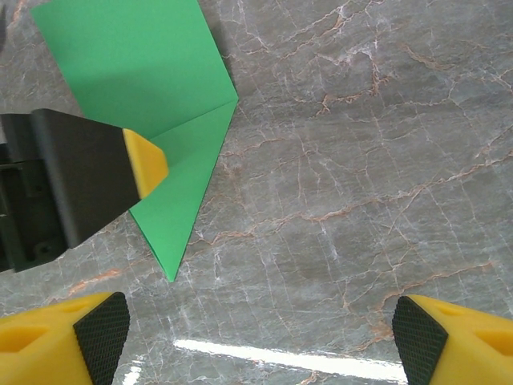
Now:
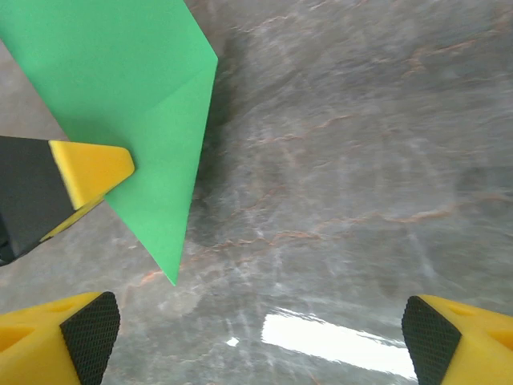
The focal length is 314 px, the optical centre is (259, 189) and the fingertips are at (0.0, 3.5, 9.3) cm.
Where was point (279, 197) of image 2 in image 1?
[218, 204]
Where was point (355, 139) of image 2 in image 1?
[282, 158]
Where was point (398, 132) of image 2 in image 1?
[312, 154]
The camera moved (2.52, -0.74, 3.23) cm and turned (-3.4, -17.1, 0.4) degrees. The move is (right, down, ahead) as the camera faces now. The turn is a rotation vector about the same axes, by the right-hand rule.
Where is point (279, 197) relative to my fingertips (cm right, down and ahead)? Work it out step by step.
Same point in image 1: (218, 204)
Lens distortion: small
With the camera's turn undone = (218, 204) rotated by (3.4, 17.1, -0.4) degrees = (313, 185)
Shift in x = 313 - 279 = 34 px
Pixels from centre = 313 - 259 = 54 px
Depth = (focal length * move right - pixels from centre * move ahead) / shift = (314 * 2.52 - 54 * 3.23) / 34 = (791.28 - 174.42) / 34 = 616.86 / 34 = 18.1 cm
Right of the camera = (x - centre x) * depth / focal length = (279 - 259) * 18.1 / 314 = 1.2 cm
Down from the camera = (y - centre y) * depth / focal length = (197 - 189) * 18.1 / 314 = 0.5 cm
Offset = (right, down, depth) - fingertips = (1.2, 0.5, 18.1) - (0.0, 3.5, 9.3) = (1.2, -3.0, 8.8) cm
Is that point where the fingertips would close? no
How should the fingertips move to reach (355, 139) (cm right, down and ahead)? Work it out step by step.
Same point in image 1: (282, 158)
Lens distortion: small
With the camera's turn undone = (282, 158) rotated by (3.4, 17.1, -0.4) degrees = (382, 136)
Shift in x = 382 - 355 = 27 px
Pixels from centre = 382 - 259 = 123 px
Depth = (focal length * move right - pixels from centre * move ahead) / shift = (314 * 2.52 - 123 * 3.23) / 27 = (791.28 - 397.29) / 27 = 393.99 / 27 = 14.6 cm
Right of the camera = (x - centre x) * depth / focal length = (355 - 259) * 14.6 / 314 = 4.5 cm
Down from the camera = (y - centre y) * depth / focal length = (139 - 189) * 14.6 / 314 = -2.3 cm
Offset = (right, down, depth) - fingertips = (4.5, -2.3, 14.6) - (0.0, 3.5, 9.3) = (4.5, -5.8, 5.3) cm
Is that point where the fingertips would close? no
